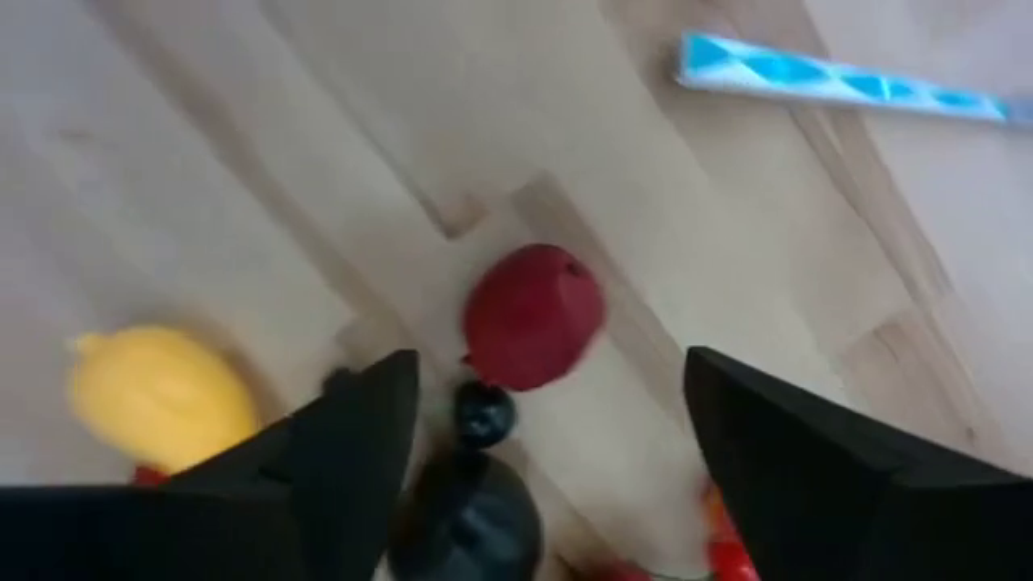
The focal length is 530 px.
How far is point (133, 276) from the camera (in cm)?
18.7
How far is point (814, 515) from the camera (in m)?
0.070
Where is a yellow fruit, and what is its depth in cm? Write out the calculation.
Position in the image: (163, 404)
Edge pixels: (125, 450), (196, 340)
Size in the image = √((196 − 125)² + (450 − 340)²) = 131 px
Physical size ≈ 4.4 cm
Distance = focal length × physical size / size in the image = 530 × 4.4 / 131 = 17.8 cm
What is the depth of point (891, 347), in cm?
20.7
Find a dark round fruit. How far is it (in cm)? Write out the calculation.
Position in the image: (486, 409)
Edge pixels: (454, 414), (515, 414)
Size in the image = 515 − 454 = 61 px
Physical size ≈ 2.2 cm
Distance = focal length × physical size / size in the image = 530 × 2.2 / 61 = 19.1 cm
